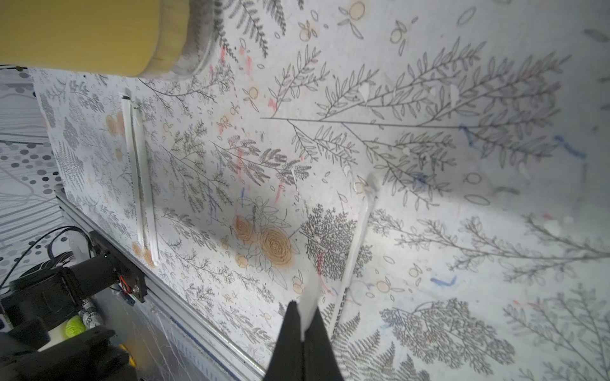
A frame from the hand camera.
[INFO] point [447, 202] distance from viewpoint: 12.4 centimetres
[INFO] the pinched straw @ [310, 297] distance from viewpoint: 9.4 centimetres
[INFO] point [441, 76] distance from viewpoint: 11.0 centimetres
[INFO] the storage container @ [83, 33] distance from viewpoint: 11.5 centimetres
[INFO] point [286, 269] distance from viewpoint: 20.5 centimetres
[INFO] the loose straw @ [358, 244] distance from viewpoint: 14.8 centimetres
